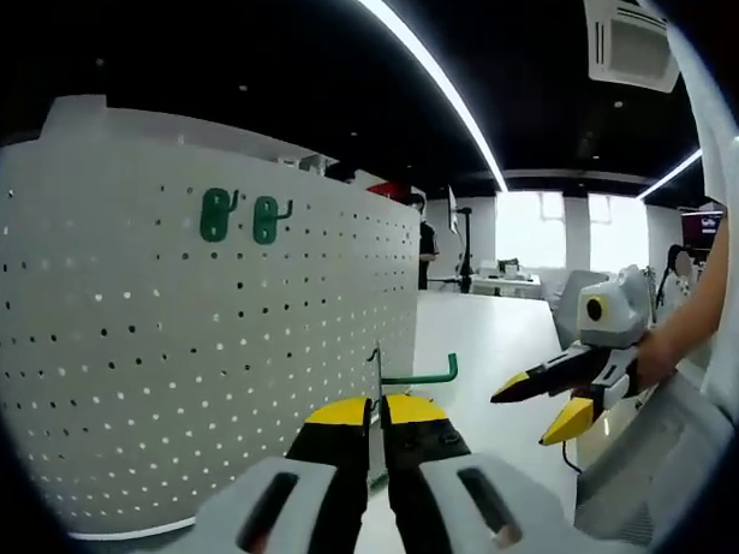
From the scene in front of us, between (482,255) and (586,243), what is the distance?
247.0 centimetres

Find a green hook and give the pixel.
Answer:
(439,377)

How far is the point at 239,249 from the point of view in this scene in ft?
0.66

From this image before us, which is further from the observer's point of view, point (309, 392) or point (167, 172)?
point (309, 392)

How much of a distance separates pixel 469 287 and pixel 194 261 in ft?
7.48

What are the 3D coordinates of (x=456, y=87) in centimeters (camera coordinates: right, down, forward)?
(79.6, -176.0, 176.9)

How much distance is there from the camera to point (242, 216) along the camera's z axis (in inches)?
7.83

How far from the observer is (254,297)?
8.49 inches

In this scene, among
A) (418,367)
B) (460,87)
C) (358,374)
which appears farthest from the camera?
(460,87)

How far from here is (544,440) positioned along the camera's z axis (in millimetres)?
120

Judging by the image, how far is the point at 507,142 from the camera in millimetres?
3255

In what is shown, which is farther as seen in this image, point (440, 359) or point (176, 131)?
point (176, 131)

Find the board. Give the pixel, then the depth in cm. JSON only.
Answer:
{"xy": [201, 381], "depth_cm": 17.0}

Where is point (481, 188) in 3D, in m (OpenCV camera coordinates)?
(2.444, -1.952, 4.953)

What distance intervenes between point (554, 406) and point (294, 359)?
1.632ft

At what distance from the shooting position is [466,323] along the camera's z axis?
3.459ft

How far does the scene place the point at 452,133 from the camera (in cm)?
322.7

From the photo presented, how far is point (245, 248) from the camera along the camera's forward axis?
20.5 centimetres

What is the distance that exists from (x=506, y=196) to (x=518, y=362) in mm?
5268
